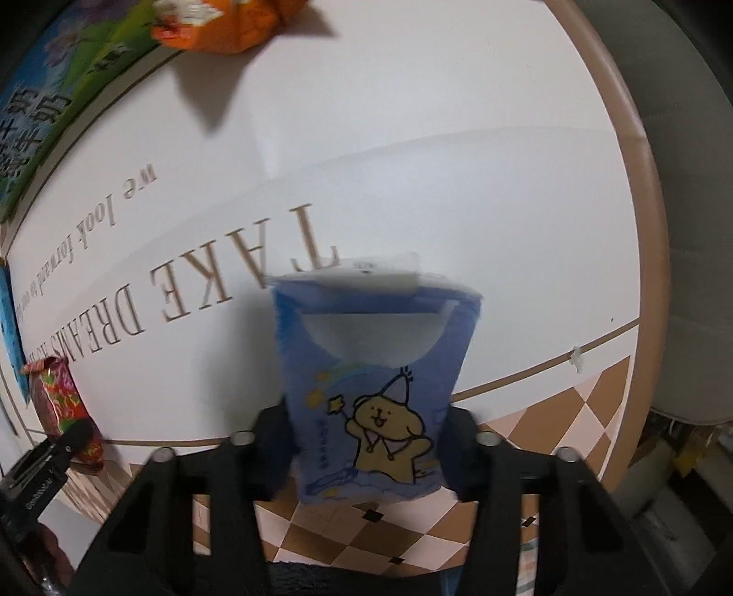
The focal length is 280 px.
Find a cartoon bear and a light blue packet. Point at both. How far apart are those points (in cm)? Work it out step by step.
Cartoon bear: pixel (390, 431), depth ≈ 8.6 cm
Light blue packet: pixel (372, 346), depth ≈ 7.9 cm
Gap in the image plane ≈ 3.0 cm
Depth gap = 8.6 - 7.9 = 0.7 cm
Straight-line distance = √(gap in the image plane² + depth gap²) = √(3.0² + 0.7²) = 3.1 cm
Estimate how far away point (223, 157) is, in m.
0.07
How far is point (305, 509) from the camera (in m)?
0.11
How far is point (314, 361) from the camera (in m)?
0.08
